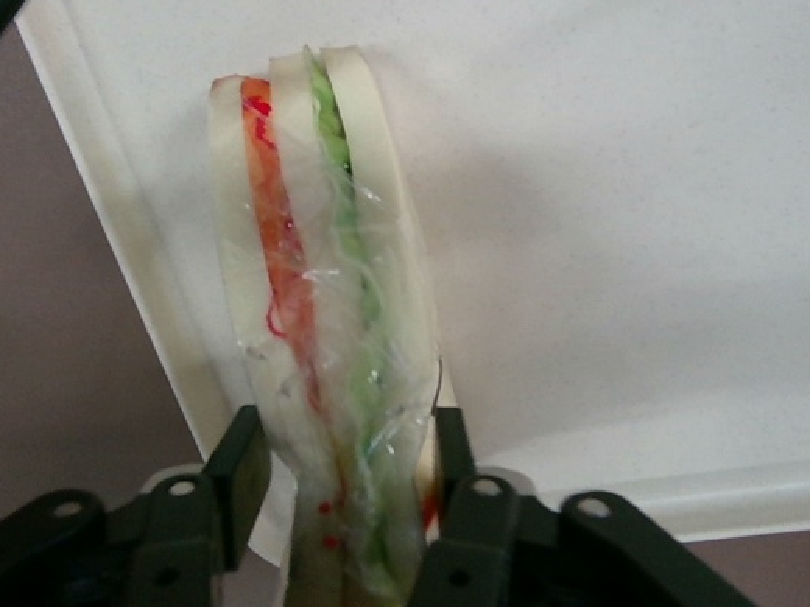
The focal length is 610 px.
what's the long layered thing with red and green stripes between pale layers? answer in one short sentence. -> it looks like a sandwich, maybe a toy one, in clear plastic wrap.
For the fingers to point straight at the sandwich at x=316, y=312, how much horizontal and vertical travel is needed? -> Translate 0.2 in left and 1.6 in up.
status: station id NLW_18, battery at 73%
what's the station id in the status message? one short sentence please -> the station id is NLW_18.
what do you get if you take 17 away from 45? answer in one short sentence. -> 45 minus 17 is 28.
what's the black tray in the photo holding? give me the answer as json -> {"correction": "the tray is white, not black", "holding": "a sandwich-like item in clear plastic"}
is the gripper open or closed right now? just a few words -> partly open, around an item
